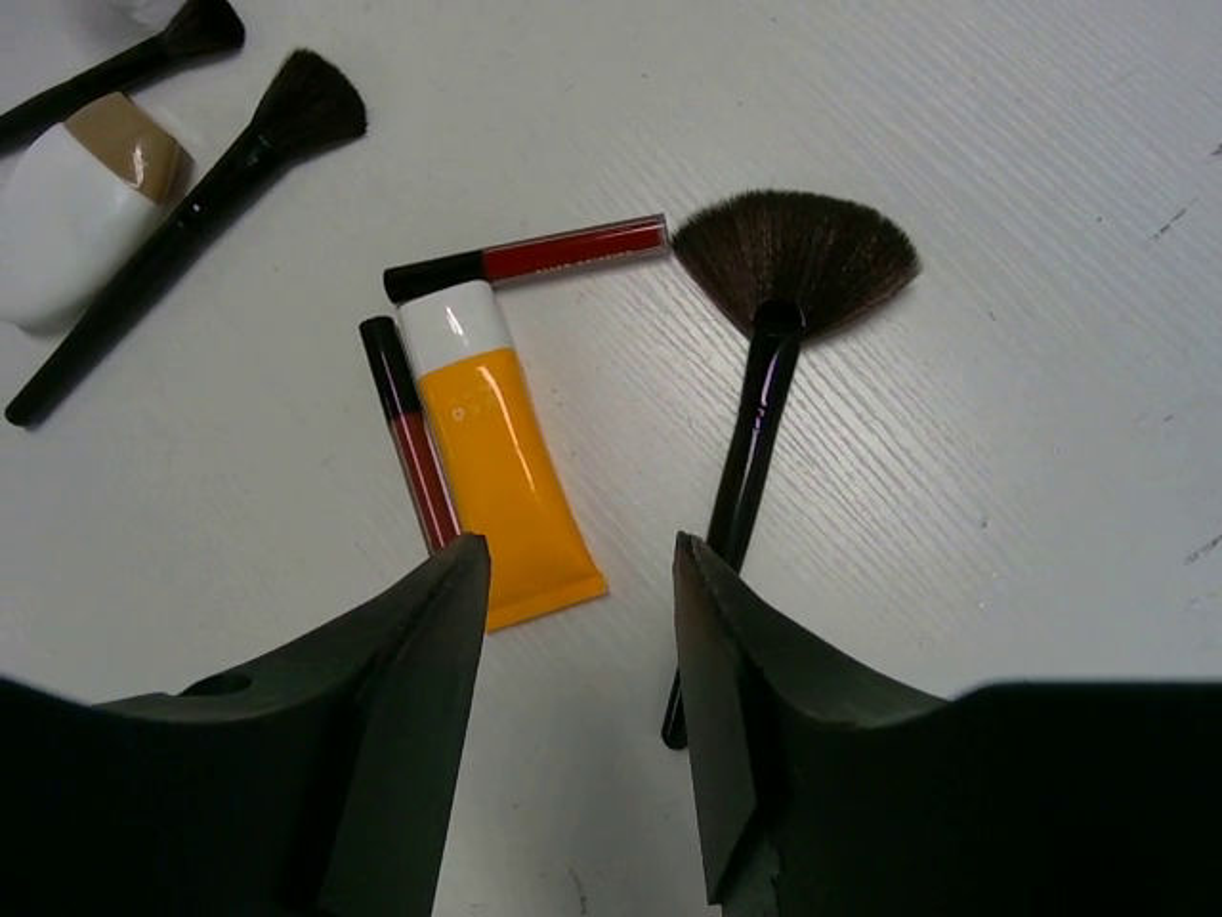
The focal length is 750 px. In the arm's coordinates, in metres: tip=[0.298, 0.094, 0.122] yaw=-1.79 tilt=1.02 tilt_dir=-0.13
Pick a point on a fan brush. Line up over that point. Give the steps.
Fan brush: at (764, 325)
Where the gripper would land: (640, 558)
Error right in the picture ≈ 0.043 m
Error up in the picture ≈ 0.077 m
Picture right, in the arm's axes = (cos(yaw), sin(yaw)) = (cos(-1.79), sin(-1.79)) = (-0.217, -0.976)
Picture up, in the arm's axes = (-sin(yaw), cos(yaw)) = (0.976, -0.217)
Move = error right × picture right + error up × picture up = 0.043 × (-0.217, -0.976) + 0.077 × (0.976, -0.217) = (0.066, -0.059) m
Goal = tip + move = (0.298, 0.094) + (0.066, -0.059) = (0.364, 0.035) m
Distance to move = √(0.066² + (-0.059)²) = 0.089 m
Lined up before moving (within 0.02 m)? 0.089 ≥ 0.02, so no
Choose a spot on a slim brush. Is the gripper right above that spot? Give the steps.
Slim brush: at (182, 220)
Where the gripper would land: (640, 558)
Error right in the picture ≈ -0.176 m
Error up in the picture ≈ 0.127 m
Picture right, in the arm's axes = (cos(yaw), sin(yaw)) = (cos(-1.79), sin(-1.79)) = (-0.217, -0.976)
Picture up, in the arm's axes = (-sin(yaw), cos(yaw)) = (0.976, -0.217)
Move = error right × picture right + error up × picture up = -0.176 × (-0.217, -0.976) + 0.127 × (0.976, -0.217) = (0.162, 0.144) m
Goal = tip + move = (0.298, 0.094) + (0.162, 0.144) = (0.460, 0.238) m
Distance to move = √(0.162² + 0.144²) = 0.217 m
Lined up (within 0.02 m)? 0.217 ≥ 0.02, so no
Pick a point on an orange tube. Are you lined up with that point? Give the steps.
Orange tube: at (501, 478)
Where the gripper would land: (640, 558)
Error right in the picture ≈ -0.045 m
Error up in the picture ≈ 0.026 m
Picture right, in the arm's axes = (cos(yaw), sin(yaw)) = (cos(-1.79), sin(-1.79)) = (-0.217, -0.976)
Picture up, in the arm's axes = (-sin(yaw), cos(yaw)) = (0.976, -0.217)
Move = error right × picture right + error up × picture up = -0.045 × (-0.217, -0.976) + 0.026 × (0.976, -0.217) = (0.035, 0.038) m
Goal = tip + move = (0.298, 0.094) + (0.035, 0.038) = (0.333, 0.132) m
Distance to move = √(0.035² + 0.038²) = 0.052 m
Lined up (within 0.02 m)? 0.052 ≥ 0.02, so no
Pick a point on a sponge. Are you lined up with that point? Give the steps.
Sponge: at (67, 220)
Where the gripper would land: (640, 558)
Error right in the picture ≈ -0.218 m
Error up in the picture ≈ 0.126 m
Picture right, in the arm's axes = (cos(yaw), sin(yaw)) = (cos(-1.79), sin(-1.79)) = (-0.217, -0.976)
Picture up, in the arm's axes = (-sin(yaw), cos(yaw)) = (0.976, -0.217)
Move = error right × picture right + error up × picture up = -0.218 × (-0.217, -0.976) + 0.126 × (0.976, -0.217) = (0.170, 0.185) m
Goal = tip + move = (0.298, 0.094) + (0.170, 0.185) = (0.468, 0.279) m
Distance to move = √(0.170² + 0.185²) = 0.251 m
Lined up (within 0.02 m)? 0.251 ≥ 0.02, so no
